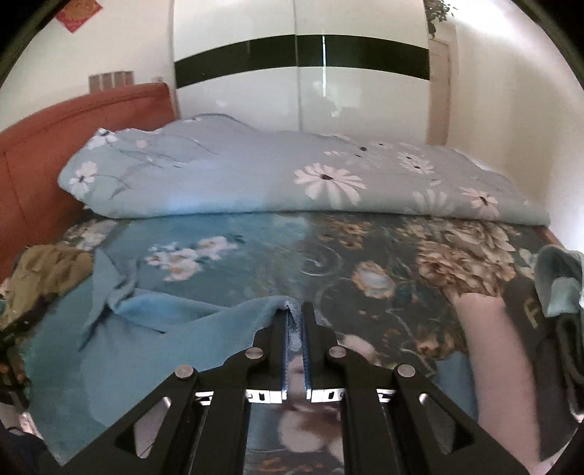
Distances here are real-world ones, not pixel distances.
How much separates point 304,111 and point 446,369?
171.4cm

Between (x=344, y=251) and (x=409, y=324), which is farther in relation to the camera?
(x=344, y=251)

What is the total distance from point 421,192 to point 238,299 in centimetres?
48.7

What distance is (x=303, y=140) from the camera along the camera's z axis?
103.6cm

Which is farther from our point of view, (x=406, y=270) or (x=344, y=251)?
(x=344, y=251)

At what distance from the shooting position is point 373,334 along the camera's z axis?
26.7cm

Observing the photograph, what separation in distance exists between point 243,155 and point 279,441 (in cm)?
89.1

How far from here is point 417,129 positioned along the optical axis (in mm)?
1360

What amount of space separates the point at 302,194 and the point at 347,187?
0.11 m

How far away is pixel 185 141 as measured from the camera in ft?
3.02

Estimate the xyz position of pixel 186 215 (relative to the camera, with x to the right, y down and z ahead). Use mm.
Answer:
(-296, -103, 582)

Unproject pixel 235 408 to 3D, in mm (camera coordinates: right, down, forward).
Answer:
(-16, 45, 52)

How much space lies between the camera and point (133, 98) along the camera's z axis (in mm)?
882

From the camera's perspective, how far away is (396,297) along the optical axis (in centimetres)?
31.2

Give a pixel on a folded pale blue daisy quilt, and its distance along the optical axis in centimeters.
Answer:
[292,179], 56.5 centimeters

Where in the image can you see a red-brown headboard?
[54, 146]

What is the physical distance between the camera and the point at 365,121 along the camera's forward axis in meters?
1.42

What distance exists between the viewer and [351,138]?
1.14 m

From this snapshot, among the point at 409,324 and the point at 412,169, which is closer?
the point at 409,324

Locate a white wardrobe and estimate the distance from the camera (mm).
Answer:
[299, 73], 1251 mm
